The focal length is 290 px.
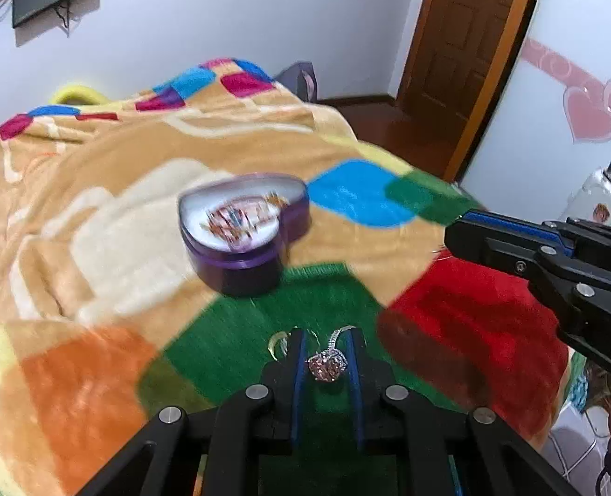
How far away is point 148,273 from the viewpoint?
18.8 centimetres

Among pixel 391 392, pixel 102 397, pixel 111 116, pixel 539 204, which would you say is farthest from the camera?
pixel 539 204

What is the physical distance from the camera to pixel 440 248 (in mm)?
208

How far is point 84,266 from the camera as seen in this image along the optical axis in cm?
18.3

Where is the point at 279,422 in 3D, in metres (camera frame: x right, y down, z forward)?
(-0.008, 0.048, 0.069)

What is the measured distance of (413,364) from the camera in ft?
0.488

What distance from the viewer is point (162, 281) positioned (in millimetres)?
182

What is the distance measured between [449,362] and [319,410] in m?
0.084

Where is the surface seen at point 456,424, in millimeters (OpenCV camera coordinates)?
(41, 49, 60)

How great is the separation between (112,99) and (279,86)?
3.128 feet

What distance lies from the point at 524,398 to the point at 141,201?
35.2 cm

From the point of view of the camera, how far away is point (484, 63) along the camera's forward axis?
119.2 centimetres

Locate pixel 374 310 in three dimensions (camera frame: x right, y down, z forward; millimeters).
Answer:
(43, 39, 173)

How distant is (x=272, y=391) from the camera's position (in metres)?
0.076

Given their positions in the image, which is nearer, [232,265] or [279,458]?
[279,458]

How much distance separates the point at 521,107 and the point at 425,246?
101.8 centimetres

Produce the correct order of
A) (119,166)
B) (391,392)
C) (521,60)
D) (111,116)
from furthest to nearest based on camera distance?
(521,60)
(111,116)
(119,166)
(391,392)

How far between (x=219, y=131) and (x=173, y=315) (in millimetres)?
235

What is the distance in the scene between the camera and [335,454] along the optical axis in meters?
0.112

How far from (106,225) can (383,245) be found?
0.801ft

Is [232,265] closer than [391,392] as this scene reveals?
No

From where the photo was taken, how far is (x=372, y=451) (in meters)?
0.062

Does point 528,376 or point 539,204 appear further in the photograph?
point 539,204
